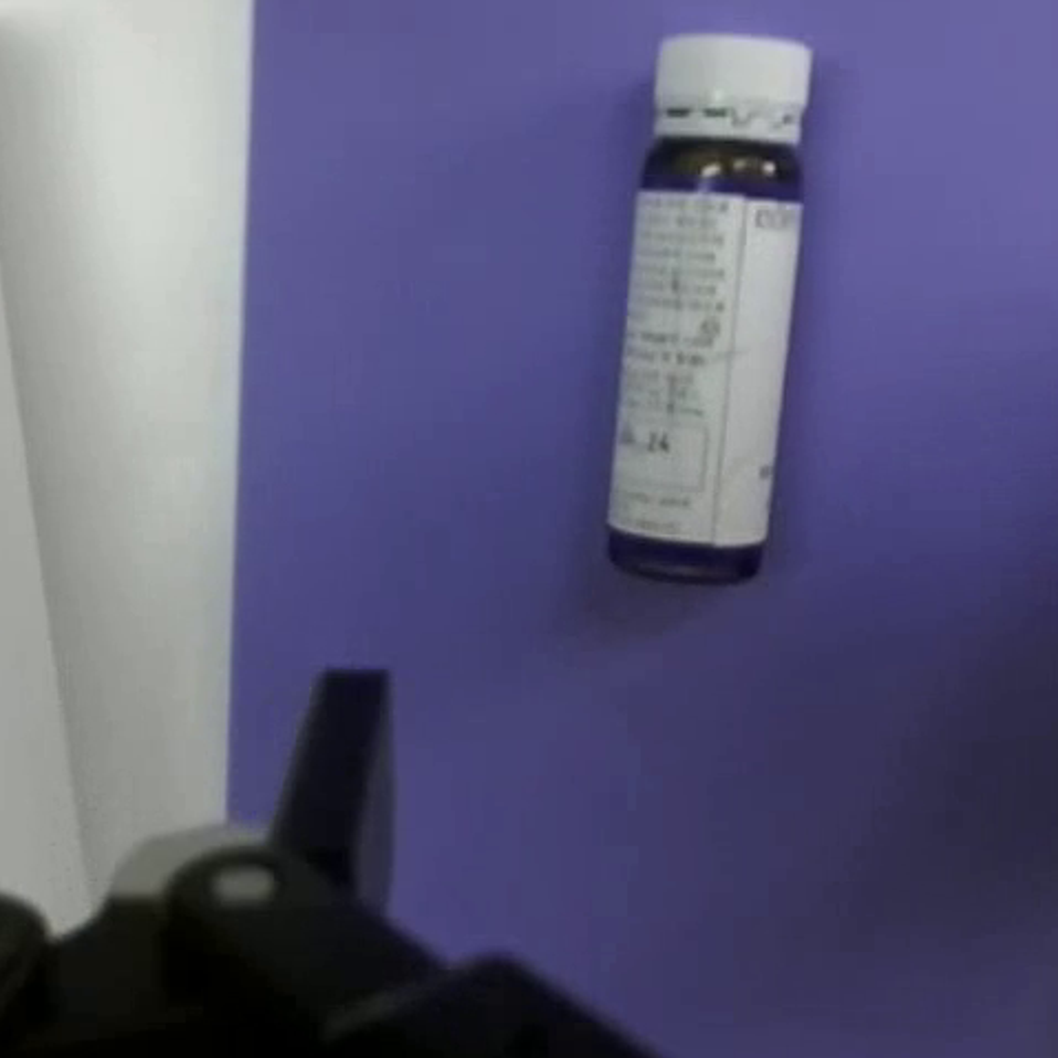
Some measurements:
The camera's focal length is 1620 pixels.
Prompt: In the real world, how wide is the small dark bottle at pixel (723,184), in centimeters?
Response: approximately 2.3 centimeters

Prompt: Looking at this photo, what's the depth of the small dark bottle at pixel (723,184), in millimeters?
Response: approximately 224 millimeters

